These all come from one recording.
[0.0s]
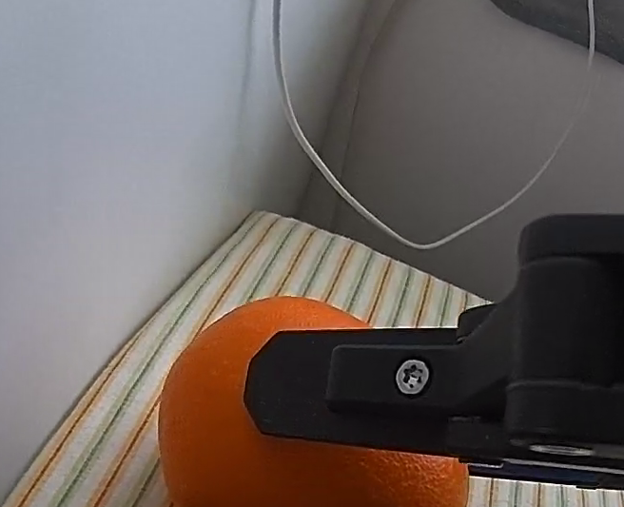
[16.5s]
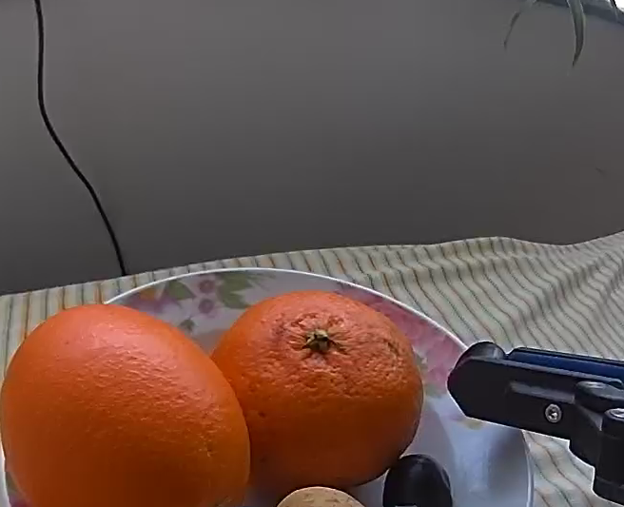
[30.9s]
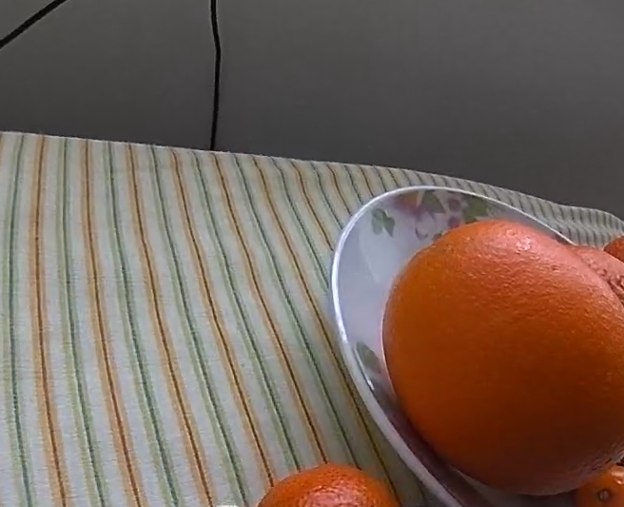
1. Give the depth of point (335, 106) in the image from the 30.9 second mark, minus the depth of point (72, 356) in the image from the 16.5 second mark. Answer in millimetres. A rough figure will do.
314 mm
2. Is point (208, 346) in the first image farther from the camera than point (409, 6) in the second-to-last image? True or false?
false
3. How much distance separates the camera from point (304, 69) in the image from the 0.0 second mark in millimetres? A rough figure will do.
~258 mm
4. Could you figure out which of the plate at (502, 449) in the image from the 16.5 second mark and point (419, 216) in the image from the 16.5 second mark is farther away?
point (419, 216) in the image from the 16.5 second mark
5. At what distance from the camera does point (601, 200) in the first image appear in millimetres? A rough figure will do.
~337 mm
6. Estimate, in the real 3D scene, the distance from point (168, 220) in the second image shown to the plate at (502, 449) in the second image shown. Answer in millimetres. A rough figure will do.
~339 mm
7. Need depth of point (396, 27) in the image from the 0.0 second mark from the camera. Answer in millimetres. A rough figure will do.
~348 mm
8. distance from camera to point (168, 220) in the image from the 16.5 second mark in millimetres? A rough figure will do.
~458 mm
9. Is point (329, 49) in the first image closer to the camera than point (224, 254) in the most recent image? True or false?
false
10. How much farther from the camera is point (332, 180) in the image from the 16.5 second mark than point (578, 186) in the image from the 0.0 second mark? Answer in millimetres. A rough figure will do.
150 mm
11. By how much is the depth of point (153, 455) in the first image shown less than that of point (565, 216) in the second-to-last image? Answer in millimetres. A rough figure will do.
465 mm
